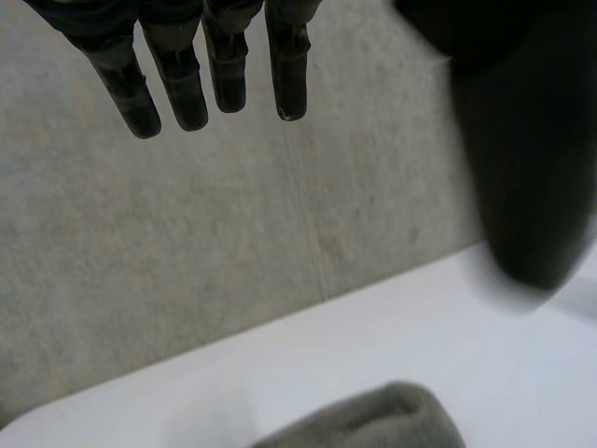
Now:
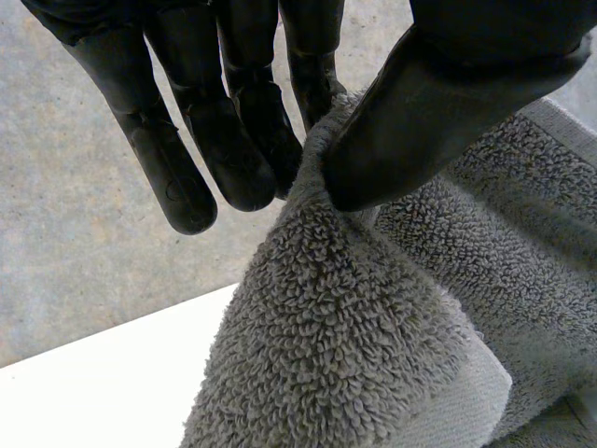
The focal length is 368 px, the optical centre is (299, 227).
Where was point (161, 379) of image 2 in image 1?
[189, 435]
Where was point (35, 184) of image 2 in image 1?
[80, 240]
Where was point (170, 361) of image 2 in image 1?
[197, 414]
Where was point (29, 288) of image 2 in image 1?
[75, 332]
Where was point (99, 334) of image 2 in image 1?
[135, 373]
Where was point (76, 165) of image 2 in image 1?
[116, 222]
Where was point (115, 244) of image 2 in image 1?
[149, 291]
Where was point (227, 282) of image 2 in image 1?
[252, 324]
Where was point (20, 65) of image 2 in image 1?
[68, 136]
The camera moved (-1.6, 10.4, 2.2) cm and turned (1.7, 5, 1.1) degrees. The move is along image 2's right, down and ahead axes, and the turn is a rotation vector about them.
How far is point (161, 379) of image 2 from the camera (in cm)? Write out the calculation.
Same point in image 1: (189, 435)
Lens distortion: small
Corrected for the turn = (189, 435) rotated by (-1.7, -5, -1.1) degrees = (155, 459)
Parallax in y = 459 − 379 = 80 px
Pixels from centre = 459 − 227 = 232 px
Depth = (focal length × move down − pixels from centre × move ahead) ÷ parallax = (368 × 10.4 − 232 × 2.2) ÷ 80 = (3827.2 − 510.4) ÷ 80 = 3316.8 ÷ 80 = 41.5 cm
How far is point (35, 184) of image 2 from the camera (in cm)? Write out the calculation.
Same point in image 1: (80, 240)
Lens distortion: small
Corrected for the turn = (80, 240) rotated by (-1.7, -5, -1.1) degrees = (34, 257)
Parallax in y = 257 − 184 = 73 px
Pixels from centre = 257 − 227 = 30 px
Depth = (focal length × move down − pixels from centre × move ahead) ÷ parallax = (368 × 10.4 − 30 × 2.2) ÷ 73 = (3827.2 − 66) ÷ 73 = 3761.2 ÷ 73 = 51.5 cm
